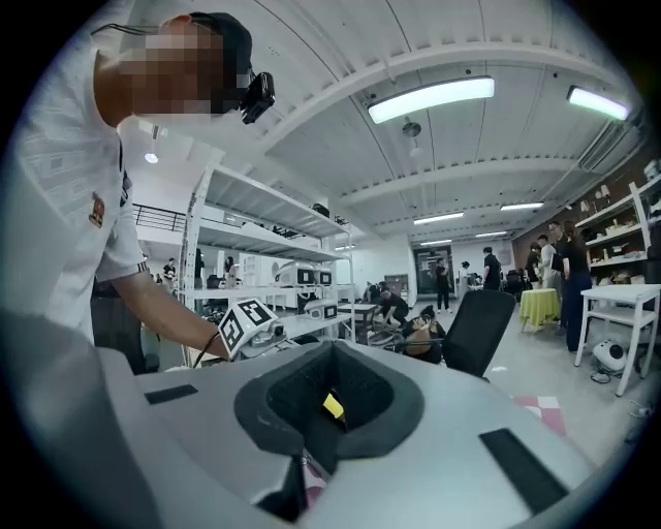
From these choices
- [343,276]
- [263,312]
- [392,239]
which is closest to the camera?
[263,312]

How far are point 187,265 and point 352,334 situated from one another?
2263 mm

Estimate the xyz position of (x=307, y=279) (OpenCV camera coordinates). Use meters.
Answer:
(-0.262, 0.153, 1.585)

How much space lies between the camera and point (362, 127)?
1561mm

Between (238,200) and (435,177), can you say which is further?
(435,177)

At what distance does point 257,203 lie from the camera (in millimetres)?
1419

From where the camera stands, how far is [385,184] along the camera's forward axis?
2.708 metres

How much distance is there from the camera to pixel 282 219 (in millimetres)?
1886

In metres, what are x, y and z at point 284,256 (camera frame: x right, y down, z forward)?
(-0.654, -0.108, 2.060)

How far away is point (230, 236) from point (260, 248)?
51.7cm

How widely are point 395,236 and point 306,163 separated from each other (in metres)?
4.336

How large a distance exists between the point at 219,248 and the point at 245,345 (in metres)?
1.543

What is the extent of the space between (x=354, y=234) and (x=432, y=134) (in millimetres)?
4252

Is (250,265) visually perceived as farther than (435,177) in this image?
Yes

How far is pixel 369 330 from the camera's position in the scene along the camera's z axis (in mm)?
2703

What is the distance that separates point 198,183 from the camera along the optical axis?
1001 millimetres

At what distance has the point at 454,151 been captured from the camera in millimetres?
1699

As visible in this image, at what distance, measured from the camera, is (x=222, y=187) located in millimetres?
1070

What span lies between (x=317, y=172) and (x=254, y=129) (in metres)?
1.228

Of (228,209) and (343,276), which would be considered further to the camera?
(343,276)

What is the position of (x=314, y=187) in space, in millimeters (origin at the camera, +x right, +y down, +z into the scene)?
(-322, -1369, 2582)

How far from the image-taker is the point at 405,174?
7.949 feet

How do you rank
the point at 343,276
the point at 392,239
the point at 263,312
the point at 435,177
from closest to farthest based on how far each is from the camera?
the point at 263,312 < the point at 435,177 < the point at 392,239 < the point at 343,276
